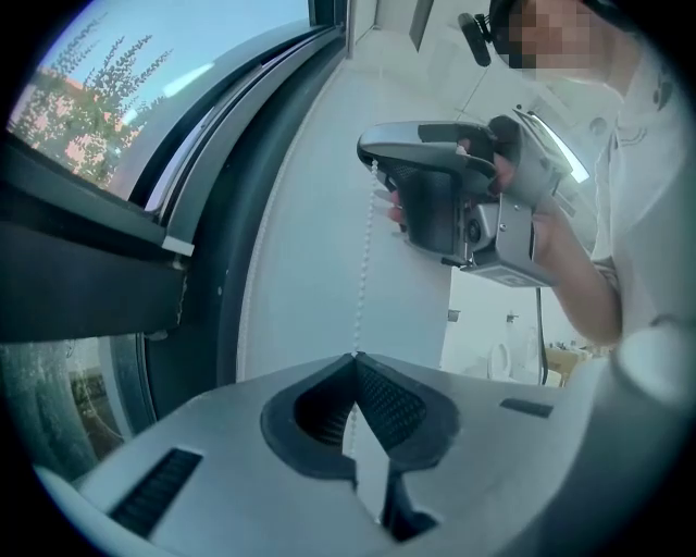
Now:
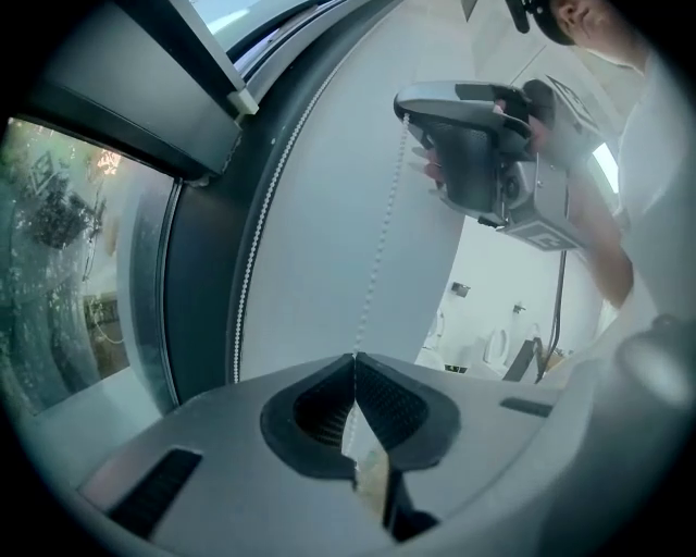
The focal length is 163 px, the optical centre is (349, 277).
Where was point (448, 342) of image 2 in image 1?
[450, 366]
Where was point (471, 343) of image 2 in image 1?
[472, 363]
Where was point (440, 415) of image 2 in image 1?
on the gripper
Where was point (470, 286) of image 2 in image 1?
[459, 310]
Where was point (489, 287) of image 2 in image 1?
[479, 306]
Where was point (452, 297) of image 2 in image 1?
[445, 324]
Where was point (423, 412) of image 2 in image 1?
on the gripper
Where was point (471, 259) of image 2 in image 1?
[455, 283]
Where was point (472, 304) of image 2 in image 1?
[465, 326]
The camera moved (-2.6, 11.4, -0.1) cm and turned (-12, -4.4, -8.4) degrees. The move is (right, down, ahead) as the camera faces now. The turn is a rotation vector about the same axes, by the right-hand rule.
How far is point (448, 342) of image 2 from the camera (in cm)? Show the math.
Match in image 1: (450, 366)
Lens distortion: too large to triangulate
Depth by eye: about 164.1 cm
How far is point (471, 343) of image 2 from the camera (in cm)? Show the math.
Match in image 1: (472, 363)
Lens distortion: too large to triangulate
Depth by eye: about 161.9 cm
